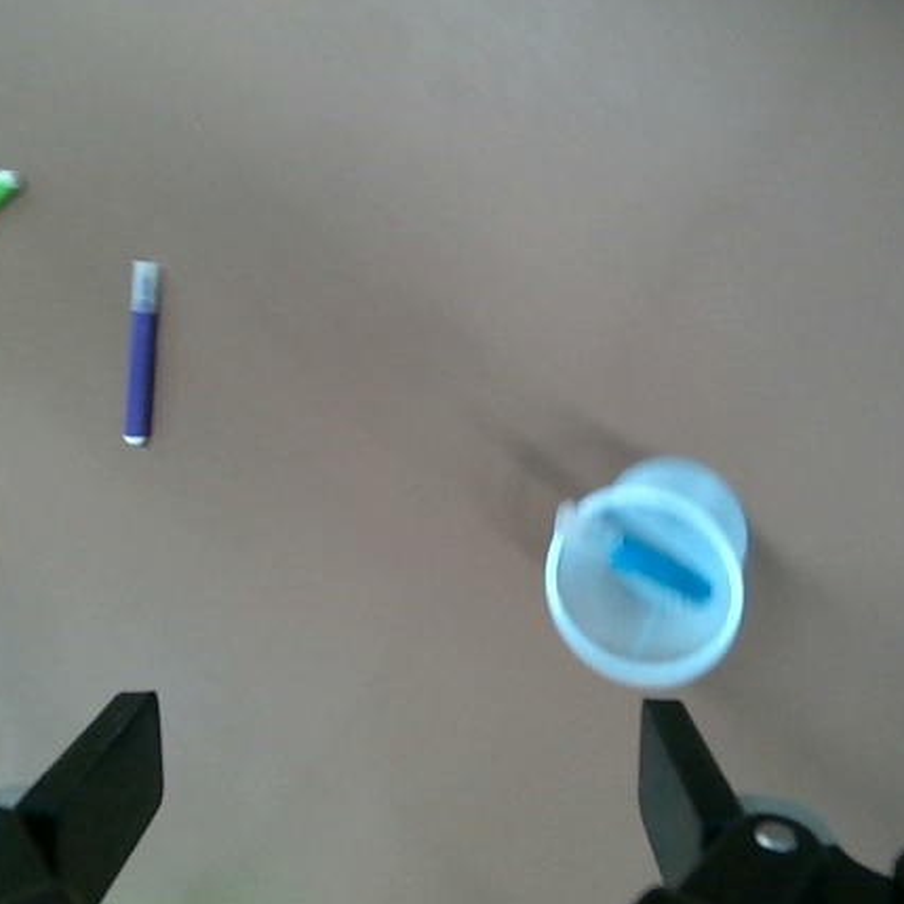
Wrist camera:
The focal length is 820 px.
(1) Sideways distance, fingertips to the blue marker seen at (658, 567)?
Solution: Right 10.7 cm.
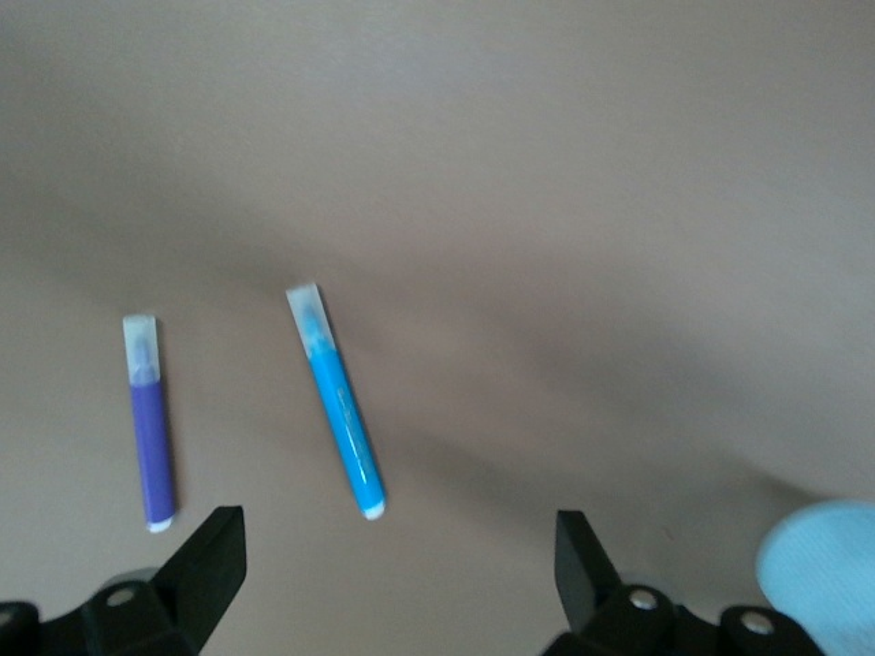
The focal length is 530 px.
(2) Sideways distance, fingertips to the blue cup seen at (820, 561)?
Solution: Right 21.5 cm.
